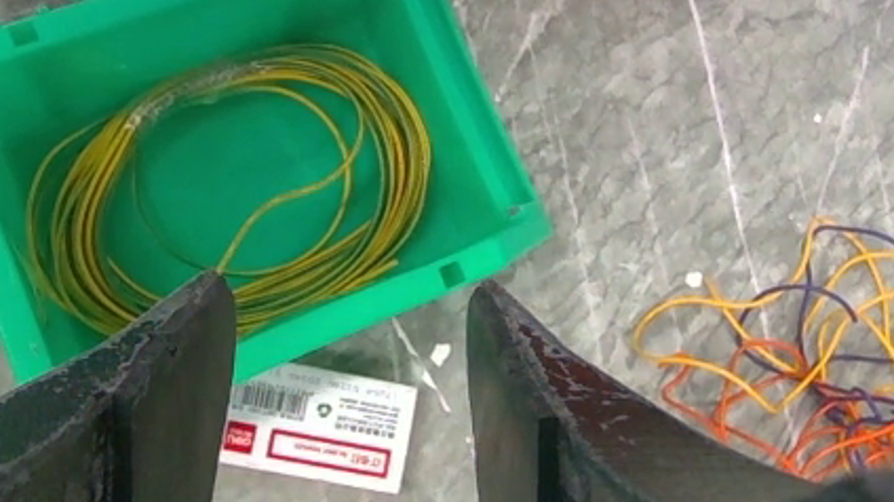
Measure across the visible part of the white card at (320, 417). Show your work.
True size: about 3.6 cm
Opposite edges: (309, 477), (329, 371)
Apparent size = sqrt((329 - 309)^2 + (477 - 371)^2) = 108 px
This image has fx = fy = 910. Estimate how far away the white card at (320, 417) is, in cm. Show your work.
Depth = focal length * true size / apparent size = 910 * 3.6 / 108 = 30.3 cm
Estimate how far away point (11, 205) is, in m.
0.278
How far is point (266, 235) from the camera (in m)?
0.339
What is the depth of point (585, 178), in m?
0.373
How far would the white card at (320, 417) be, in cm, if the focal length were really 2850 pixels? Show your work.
Depth = focal length * true size / apparent size = 2850 * 3.6 / 108 = 95.0 cm
